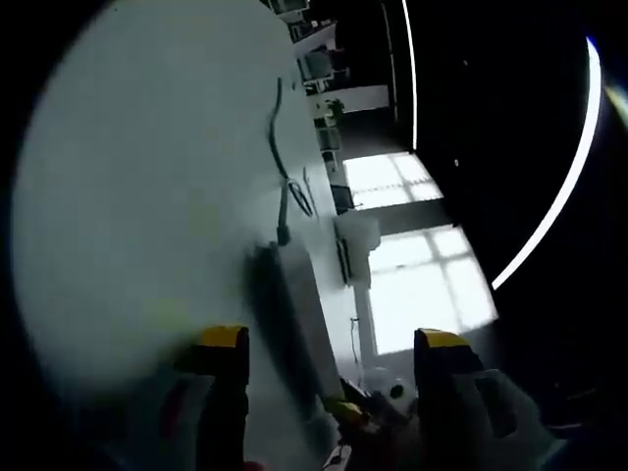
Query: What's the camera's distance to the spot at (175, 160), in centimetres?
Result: 8 cm
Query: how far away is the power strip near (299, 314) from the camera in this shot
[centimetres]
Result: 16 cm
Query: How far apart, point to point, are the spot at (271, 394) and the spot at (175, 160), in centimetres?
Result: 18 cm
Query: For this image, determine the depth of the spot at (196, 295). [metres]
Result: 0.09 m
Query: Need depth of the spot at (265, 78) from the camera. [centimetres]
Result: 25 cm
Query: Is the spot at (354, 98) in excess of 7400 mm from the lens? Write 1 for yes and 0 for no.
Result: 0
